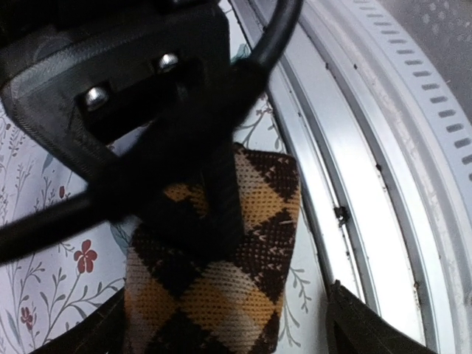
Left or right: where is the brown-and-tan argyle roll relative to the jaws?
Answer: Left
